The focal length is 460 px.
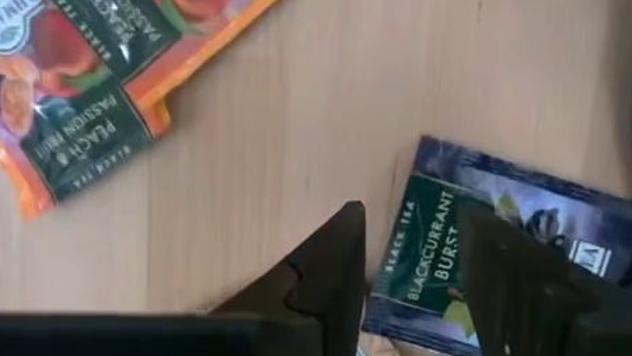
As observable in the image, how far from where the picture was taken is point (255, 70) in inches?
5.79

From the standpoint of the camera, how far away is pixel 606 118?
0.130 meters

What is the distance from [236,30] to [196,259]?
7.8cm

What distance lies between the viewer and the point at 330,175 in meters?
0.148

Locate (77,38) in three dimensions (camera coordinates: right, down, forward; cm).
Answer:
(-7.5, -4.4, 15.0)

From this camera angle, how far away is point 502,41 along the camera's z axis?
132mm

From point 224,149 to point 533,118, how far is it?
0.324 feet

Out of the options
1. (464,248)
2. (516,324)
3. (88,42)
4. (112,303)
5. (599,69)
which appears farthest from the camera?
(112,303)

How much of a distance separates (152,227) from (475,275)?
11.4 centimetres

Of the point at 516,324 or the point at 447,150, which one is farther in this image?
the point at 447,150

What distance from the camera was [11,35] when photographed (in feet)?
0.509

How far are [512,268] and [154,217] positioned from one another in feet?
0.409

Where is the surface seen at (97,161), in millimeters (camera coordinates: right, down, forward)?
(-71, -6, 158)

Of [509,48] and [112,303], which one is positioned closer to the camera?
[509,48]

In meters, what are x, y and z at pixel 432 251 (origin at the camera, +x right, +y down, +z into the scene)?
(0.037, 0.023, 0.143)

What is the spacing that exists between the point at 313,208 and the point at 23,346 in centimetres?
11.6

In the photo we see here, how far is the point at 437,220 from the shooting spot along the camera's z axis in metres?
0.141

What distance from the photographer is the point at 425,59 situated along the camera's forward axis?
13.7 cm

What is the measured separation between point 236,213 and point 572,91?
11.4 centimetres

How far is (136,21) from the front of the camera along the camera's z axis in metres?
0.146

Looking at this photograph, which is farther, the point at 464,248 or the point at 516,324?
the point at 464,248

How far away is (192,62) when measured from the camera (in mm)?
145

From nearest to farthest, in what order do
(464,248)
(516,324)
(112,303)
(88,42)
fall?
(516,324), (464,248), (88,42), (112,303)
